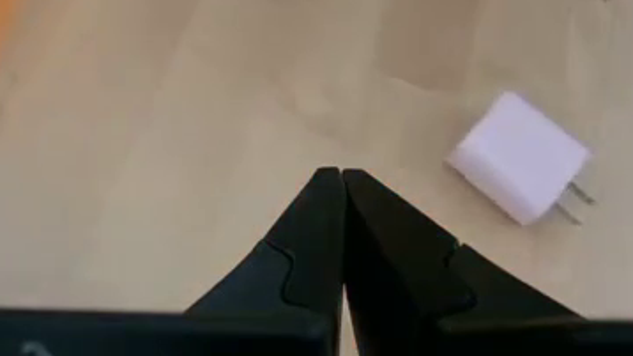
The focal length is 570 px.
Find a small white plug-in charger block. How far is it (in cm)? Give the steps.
Location: (517, 158)
Edges: (478, 123), (562, 193)
Span in the image = √((562 − 478)² + (193 − 123)²) = 109 px
True span ≈ 4.3 cm
Depth = focal length × true span / span in the image = 570 × 4.3 / 109 = 22.5 cm
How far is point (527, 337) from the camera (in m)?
0.039
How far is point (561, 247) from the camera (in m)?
0.248
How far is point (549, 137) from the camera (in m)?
0.242
